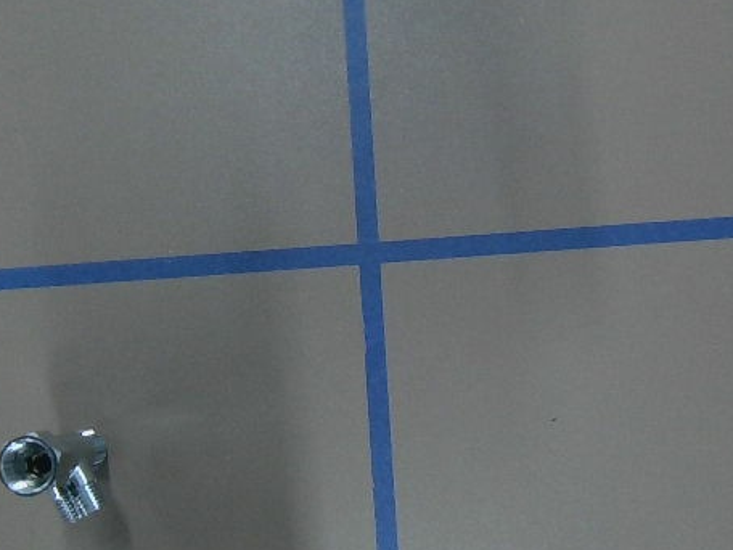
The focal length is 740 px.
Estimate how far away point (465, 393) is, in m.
0.35
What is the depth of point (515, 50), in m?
0.35
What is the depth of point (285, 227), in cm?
35.1
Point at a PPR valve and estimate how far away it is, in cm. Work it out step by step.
Pixel: (42, 460)
Endpoints: (0, 476), (97, 476)
Size in the image = 97 - 0 = 97 px
Physical size: about 4.0 cm
Depth = focal length * physical size / size in the image = 740 * 4.0 / 97 = 30.5 cm
